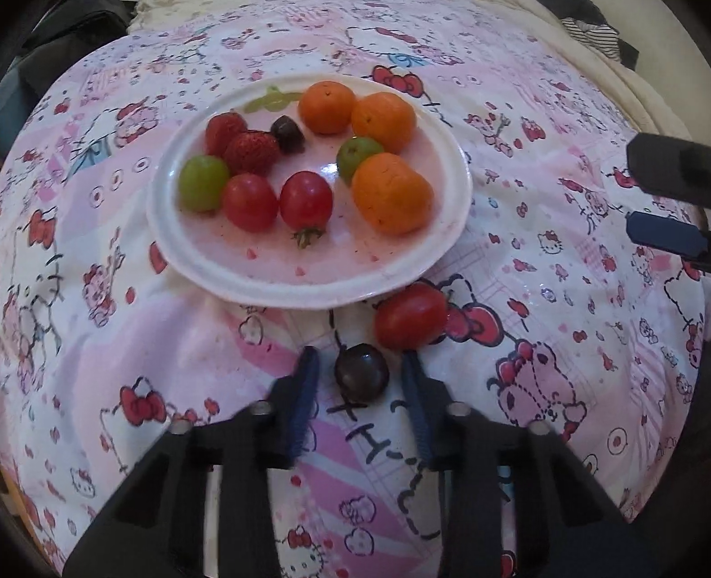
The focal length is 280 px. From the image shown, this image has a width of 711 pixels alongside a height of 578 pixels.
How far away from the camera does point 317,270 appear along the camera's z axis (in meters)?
0.137

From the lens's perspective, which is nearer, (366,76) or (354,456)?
(354,456)

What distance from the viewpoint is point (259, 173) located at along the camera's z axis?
148mm

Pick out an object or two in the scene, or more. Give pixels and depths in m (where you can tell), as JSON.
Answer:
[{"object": "red tomato", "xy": [411, 322], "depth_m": 0.116}, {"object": "cream blanket", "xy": [627, 88]}, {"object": "loose dark grape", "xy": [362, 378], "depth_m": 0.113}, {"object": "white plate", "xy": [312, 286], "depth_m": 0.121}]

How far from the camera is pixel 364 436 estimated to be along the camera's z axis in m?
0.106

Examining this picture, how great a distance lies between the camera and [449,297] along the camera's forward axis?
141 millimetres

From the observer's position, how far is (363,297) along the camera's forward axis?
11.2cm

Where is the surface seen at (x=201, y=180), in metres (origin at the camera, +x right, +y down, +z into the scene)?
(-0.085, -0.059, 0.127)

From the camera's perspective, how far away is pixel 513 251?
0.154m

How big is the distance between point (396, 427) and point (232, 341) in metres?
0.081

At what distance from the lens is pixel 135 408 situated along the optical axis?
3.50 inches

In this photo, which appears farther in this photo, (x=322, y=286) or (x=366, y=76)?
(x=366, y=76)

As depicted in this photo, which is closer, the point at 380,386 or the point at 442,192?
the point at 380,386

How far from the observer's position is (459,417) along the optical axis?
72 mm

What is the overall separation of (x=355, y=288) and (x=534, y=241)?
0.130 meters

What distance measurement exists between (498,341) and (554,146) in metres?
0.218

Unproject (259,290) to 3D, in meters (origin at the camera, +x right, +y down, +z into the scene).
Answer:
(-0.041, 0.001, 0.112)

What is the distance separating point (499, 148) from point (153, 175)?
0.258 metres
